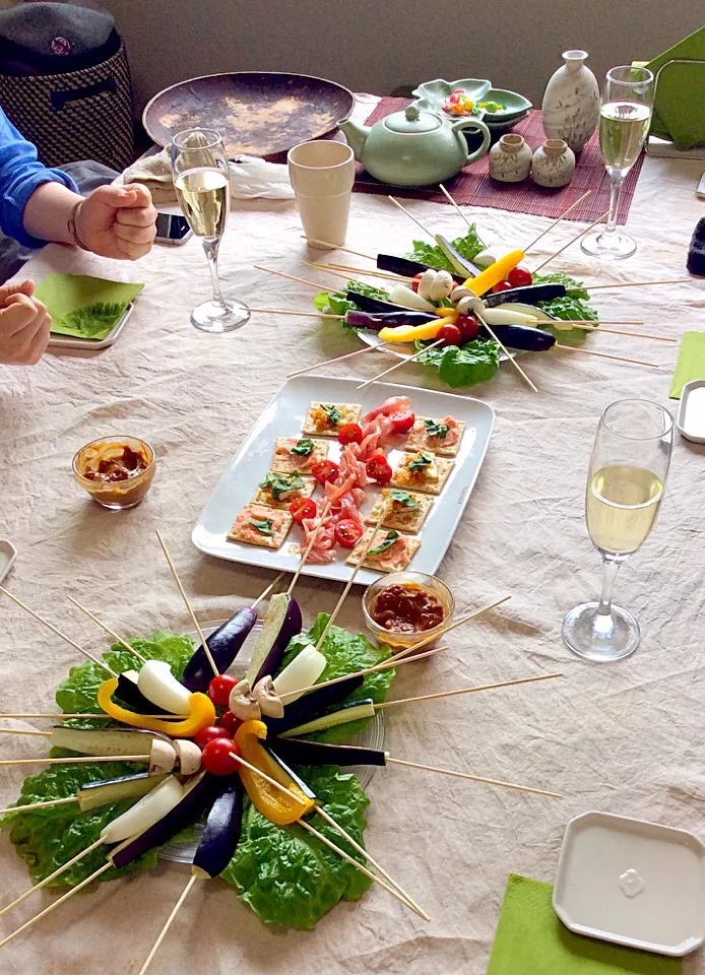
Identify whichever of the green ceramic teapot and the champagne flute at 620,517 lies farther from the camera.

The green ceramic teapot

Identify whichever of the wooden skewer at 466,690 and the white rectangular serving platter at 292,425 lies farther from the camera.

The white rectangular serving platter

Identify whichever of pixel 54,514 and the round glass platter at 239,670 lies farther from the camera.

Pixel 54,514

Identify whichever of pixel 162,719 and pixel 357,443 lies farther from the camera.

Pixel 357,443

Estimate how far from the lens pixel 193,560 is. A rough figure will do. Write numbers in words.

One thousand one hundred four millimetres

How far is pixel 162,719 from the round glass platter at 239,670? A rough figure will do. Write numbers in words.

Seventy-seven millimetres

